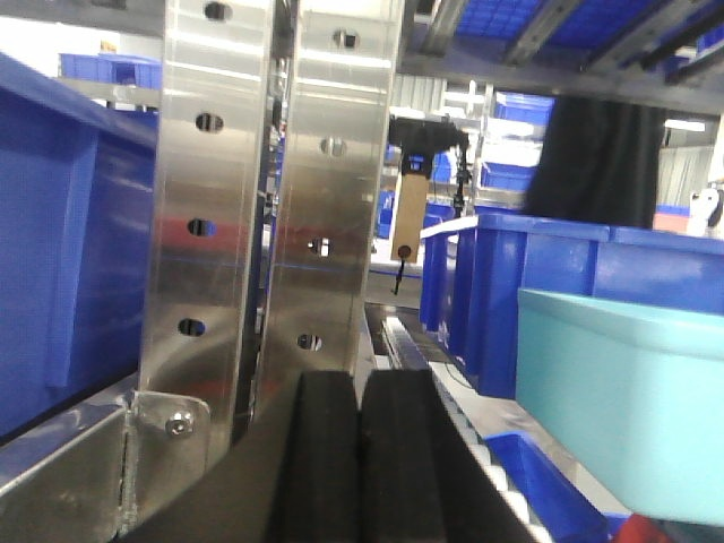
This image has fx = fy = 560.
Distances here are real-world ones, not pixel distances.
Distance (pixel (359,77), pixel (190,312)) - 14.0 cm
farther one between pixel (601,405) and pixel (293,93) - Pixel (601,405)
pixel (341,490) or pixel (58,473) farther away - Pixel (58,473)
